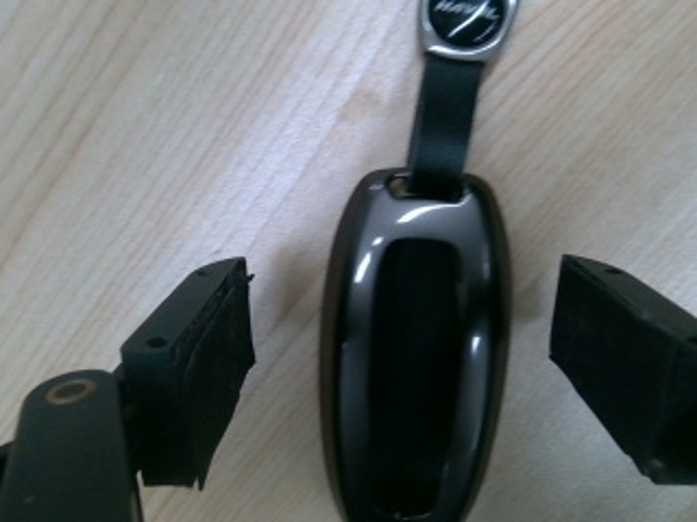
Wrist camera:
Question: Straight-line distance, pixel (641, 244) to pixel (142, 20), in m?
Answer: Roughly 0.127 m.

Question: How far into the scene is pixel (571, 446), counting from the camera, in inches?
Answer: The camera is 4.6 in from pixel (571, 446).

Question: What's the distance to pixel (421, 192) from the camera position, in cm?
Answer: Depth: 9.7 cm.

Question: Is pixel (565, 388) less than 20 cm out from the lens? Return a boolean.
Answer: true

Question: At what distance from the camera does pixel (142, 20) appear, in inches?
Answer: Around 4.4 in.

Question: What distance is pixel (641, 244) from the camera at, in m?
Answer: About 0.107 m.

